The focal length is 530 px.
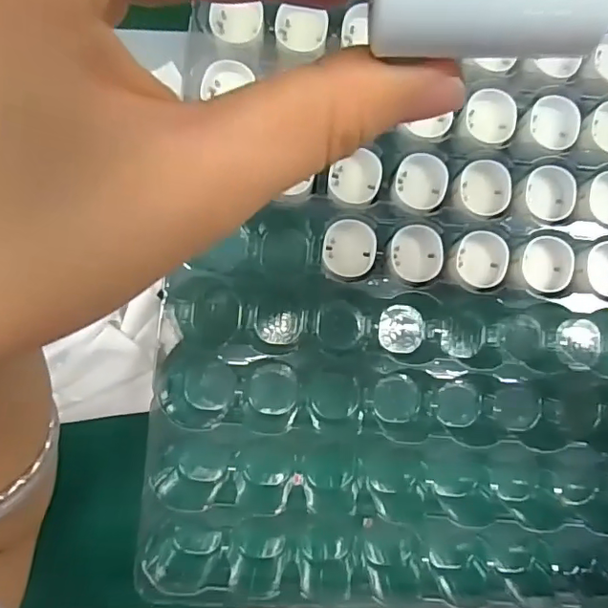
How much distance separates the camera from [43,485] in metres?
0.264

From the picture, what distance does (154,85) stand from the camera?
8.4cm

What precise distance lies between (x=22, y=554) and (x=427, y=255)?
0.248m

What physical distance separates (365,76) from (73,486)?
0.954 ft

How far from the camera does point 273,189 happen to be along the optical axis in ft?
0.302

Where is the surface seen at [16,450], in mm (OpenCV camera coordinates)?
(-96, 49, 189)

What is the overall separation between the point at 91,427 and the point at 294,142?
0.876 feet

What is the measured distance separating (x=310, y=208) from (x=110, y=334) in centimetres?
13.3

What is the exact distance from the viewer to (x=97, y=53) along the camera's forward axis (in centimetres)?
6.8

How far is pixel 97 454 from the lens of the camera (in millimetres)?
312

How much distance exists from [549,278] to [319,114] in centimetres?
24.4

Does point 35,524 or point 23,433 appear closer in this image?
point 23,433

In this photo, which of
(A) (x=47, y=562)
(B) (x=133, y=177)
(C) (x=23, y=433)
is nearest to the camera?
(B) (x=133, y=177)

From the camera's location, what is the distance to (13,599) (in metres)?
0.256

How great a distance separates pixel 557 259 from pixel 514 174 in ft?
0.178

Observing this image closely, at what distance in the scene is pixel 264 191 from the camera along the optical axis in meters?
0.091

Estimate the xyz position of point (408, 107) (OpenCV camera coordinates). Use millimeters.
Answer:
(19, -35, 93)

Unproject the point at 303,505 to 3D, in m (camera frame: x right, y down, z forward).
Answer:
(0.000, 0.117, 0.315)

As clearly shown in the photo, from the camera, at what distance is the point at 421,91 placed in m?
0.092

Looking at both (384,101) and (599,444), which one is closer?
(384,101)

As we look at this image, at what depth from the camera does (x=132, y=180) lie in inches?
3.11

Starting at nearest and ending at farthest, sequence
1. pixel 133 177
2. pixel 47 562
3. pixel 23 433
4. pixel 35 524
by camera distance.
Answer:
1. pixel 133 177
2. pixel 23 433
3. pixel 35 524
4. pixel 47 562

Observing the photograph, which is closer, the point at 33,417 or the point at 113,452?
the point at 33,417
